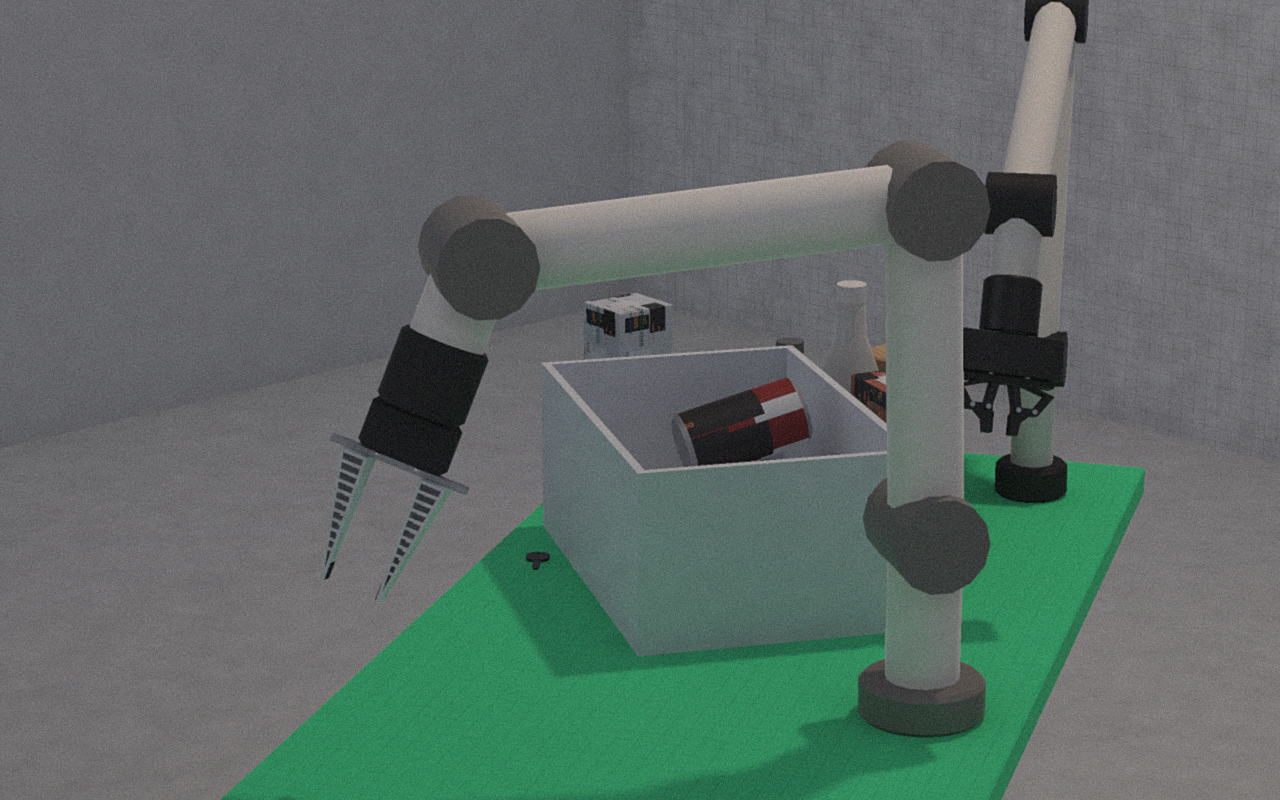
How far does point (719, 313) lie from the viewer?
20.928ft

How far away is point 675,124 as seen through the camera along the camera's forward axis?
6364 millimetres

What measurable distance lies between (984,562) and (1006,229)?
386 millimetres

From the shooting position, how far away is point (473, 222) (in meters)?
2.282

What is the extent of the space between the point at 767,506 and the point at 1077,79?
3.088m

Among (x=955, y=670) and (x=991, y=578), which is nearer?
(x=955, y=670)

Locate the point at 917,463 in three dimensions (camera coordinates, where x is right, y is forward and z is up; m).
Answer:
(0.225, 2.417, -0.052)

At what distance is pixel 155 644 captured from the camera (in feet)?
14.818

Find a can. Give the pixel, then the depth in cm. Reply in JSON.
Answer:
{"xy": [743, 426], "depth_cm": 280.7}

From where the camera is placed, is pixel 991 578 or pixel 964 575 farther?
pixel 991 578

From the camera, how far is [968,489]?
10.202ft

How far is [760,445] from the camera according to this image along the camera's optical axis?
2816mm

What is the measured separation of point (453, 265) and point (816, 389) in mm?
710

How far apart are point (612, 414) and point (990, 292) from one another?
464 mm

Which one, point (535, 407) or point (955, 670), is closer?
point (955, 670)

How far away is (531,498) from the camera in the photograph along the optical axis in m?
5.207

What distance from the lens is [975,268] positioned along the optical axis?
583.3cm

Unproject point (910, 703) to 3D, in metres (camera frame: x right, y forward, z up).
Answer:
(0.223, 2.451, -0.250)
